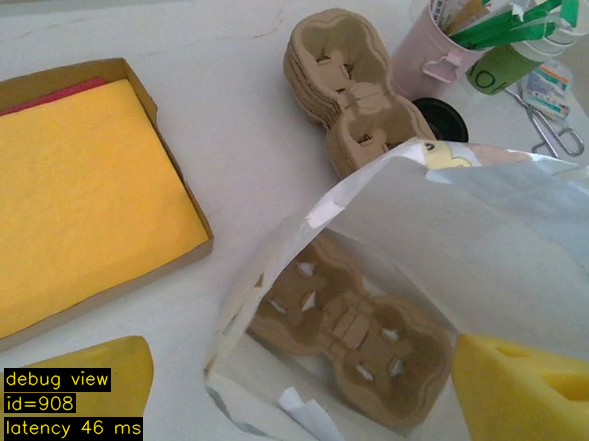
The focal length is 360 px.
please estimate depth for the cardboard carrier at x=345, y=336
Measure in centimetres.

The cardboard carrier at x=345, y=336 sits about 34.3 cm away.

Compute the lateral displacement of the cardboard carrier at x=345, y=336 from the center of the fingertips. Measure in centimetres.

4.5 cm right to line up with the cardboard carrier at x=345, y=336.

